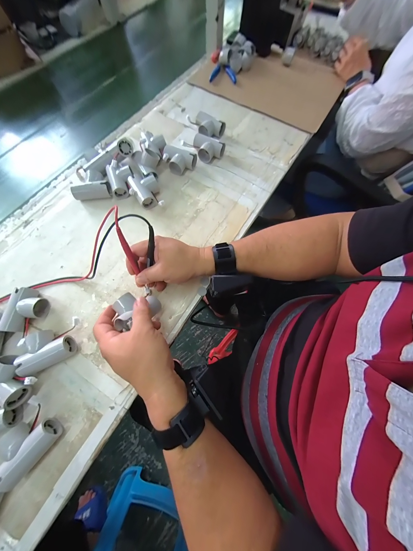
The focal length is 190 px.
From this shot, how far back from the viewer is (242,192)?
1.454ft

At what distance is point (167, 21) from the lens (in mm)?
1052

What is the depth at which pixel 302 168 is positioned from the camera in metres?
0.604

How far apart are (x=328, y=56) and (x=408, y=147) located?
1.365 feet

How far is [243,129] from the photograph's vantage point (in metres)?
0.514

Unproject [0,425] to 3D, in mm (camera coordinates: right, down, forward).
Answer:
(-293, 213, 269)

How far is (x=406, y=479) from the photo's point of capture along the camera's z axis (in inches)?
5.17

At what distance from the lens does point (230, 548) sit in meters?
0.181

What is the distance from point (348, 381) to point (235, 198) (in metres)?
0.385

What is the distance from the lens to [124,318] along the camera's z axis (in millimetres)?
273

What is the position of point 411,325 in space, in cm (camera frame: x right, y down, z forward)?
(18.1, 4.4, 16.8)

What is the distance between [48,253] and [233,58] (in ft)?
2.497

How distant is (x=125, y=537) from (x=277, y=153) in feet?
5.127

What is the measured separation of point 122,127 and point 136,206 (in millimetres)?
269

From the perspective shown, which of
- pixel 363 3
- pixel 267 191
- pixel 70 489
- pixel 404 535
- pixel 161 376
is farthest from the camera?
pixel 363 3

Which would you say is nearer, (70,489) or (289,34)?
(70,489)

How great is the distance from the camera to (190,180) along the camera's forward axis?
45.3 centimetres

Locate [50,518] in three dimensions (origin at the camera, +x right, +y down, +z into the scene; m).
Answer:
(-0.213, 0.331, 0.258)

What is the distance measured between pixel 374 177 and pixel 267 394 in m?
0.793

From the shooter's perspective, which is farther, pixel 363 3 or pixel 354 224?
pixel 363 3

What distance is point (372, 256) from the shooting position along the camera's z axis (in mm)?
235

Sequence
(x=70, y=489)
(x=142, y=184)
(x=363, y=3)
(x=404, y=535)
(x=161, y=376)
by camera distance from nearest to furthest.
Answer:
1. (x=404, y=535)
2. (x=161, y=376)
3. (x=70, y=489)
4. (x=142, y=184)
5. (x=363, y=3)

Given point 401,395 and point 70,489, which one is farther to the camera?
point 70,489
